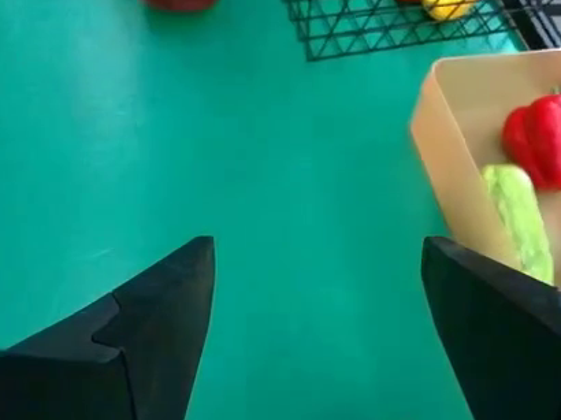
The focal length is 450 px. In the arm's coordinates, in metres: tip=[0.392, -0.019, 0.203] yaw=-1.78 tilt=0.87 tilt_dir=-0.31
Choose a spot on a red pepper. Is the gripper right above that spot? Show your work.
Red pepper: pixel (556, 127)
Going straight down, the gripper lands at: (268, 365)
Gap right in the picture ≈ 0.213 m
Gap up in the picture ≈ 0.165 m
Picture right, in the arm's axes = (cos(yaw), sin(yaw)) = (cos(-1.78), sin(-1.78)) = (-0.208, -0.978)
Picture up, in the arm's axes = (-sin(yaw), cos(yaw)) = (0.978, -0.208)
Move = gap right * picture right + gap up * picture up = 0.213 * (-0.208, -0.978) + 0.165 * (0.978, -0.208) = (0.117, -0.243) m
New position = tip + move = (0.392, -0.019) + (0.117, -0.243) = (0.509, -0.262) m
Length of the move = sqrt(0.117^2 + (-0.243)^2) = 0.270 m
Lined up (within 0.02 m)? 0.270 >= 0.02, so no
